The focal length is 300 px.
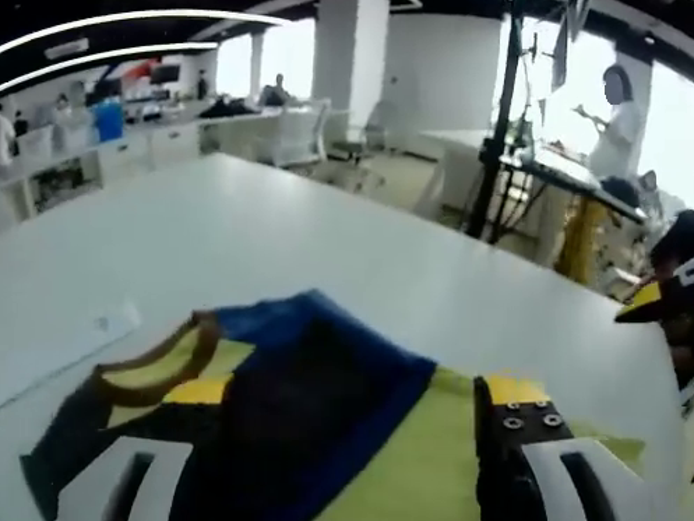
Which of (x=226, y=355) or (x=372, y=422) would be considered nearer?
(x=372, y=422)

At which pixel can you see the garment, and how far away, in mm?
(302,394), 199 mm

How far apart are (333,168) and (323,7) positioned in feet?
8.79

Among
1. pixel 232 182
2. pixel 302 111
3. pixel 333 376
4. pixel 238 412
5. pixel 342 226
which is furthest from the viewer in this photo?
pixel 302 111

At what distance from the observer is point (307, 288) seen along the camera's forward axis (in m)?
0.31

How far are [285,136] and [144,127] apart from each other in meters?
1.20

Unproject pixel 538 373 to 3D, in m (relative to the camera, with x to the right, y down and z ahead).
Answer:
(0.179, 0.107, 0.221)

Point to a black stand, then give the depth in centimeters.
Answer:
(501, 122), 53.3 centimeters

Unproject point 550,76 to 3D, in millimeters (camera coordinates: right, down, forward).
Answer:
(1024, -930, 1010)

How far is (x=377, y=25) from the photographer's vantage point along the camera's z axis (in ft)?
10.81

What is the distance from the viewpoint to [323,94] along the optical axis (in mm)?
3949

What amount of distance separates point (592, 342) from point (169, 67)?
558.6 cm

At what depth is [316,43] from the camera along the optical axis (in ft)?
11.94

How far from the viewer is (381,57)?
3647 mm

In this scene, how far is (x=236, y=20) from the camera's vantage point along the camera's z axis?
4362 millimetres

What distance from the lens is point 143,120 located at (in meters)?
4.07

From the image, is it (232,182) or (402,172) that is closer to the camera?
(232,182)

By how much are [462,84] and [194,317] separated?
4.81m

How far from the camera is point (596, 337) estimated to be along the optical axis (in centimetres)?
25.7
